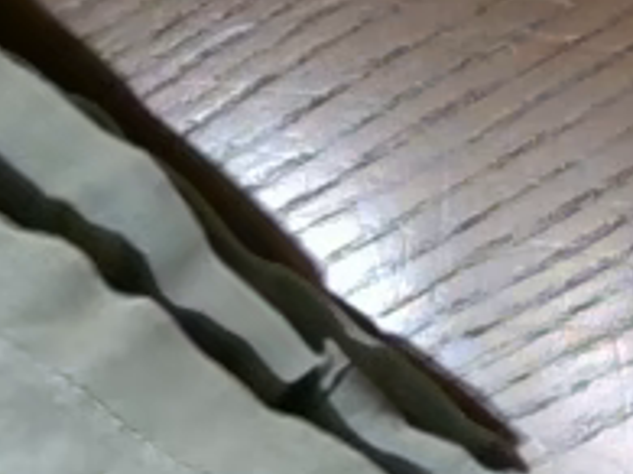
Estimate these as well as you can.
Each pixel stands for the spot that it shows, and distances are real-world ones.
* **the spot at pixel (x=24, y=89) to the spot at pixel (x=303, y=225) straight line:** 0.041 m
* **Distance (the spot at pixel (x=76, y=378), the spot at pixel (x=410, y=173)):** 0.058 m
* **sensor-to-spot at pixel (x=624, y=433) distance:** 0.165 m
